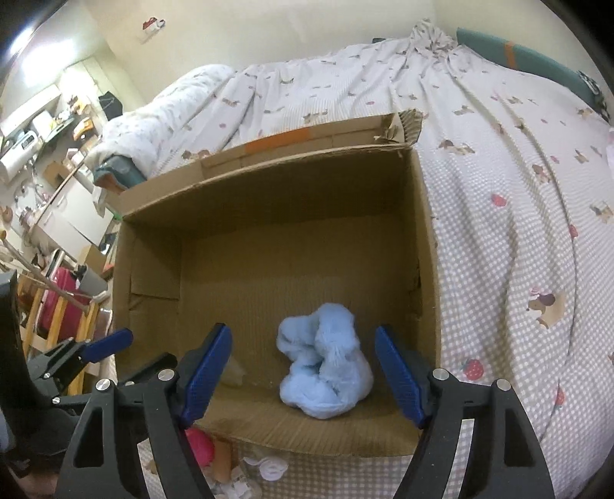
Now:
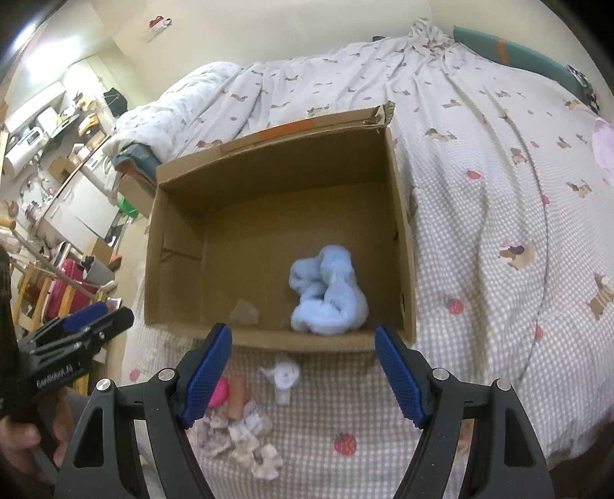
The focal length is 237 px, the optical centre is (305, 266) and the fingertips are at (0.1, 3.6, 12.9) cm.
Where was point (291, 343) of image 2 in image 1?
[278, 434]
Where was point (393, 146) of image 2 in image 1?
[417, 173]
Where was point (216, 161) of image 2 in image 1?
[191, 188]
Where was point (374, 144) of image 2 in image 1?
[392, 170]
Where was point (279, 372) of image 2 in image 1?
[265, 465]
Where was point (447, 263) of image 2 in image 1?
[467, 315]
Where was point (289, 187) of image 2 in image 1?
[279, 219]
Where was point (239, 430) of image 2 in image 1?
[227, 497]
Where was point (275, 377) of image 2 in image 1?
[261, 469]
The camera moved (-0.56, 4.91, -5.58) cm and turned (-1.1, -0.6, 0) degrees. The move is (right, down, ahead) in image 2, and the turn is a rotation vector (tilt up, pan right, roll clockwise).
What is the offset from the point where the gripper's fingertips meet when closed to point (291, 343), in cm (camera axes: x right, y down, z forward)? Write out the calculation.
Same point in image 1: (278, 434)
Lens distortion: too large to triangulate
Depth ≈ 18.6 cm
Right of the camera ≈ -1.1 cm
Down from the camera ≈ 6.3 cm
From the fingertips = (right, down, depth) - fingertips = (-1.1, 6.3, 18.6) - (0.1, 3.6, 12.9) = (-1.2, 2.7, 5.7) cm
Would the fingertips close on that exact spot? no
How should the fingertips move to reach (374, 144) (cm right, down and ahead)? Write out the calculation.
Same point in image 1: (392, 170)
Lens distortion: too large to triangulate
Depth ≈ 19.9 cm
Right of the camera ≈ 6.6 cm
Down from the camera ≈ -11.7 cm
From the fingertips = (right, down, depth) - fingertips = (6.6, -11.7, 19.9) - (0.1, 3.6, 12.9) = (6.5, -15.3, 7.0) cm
Would the fingertips close on that exact spot? no
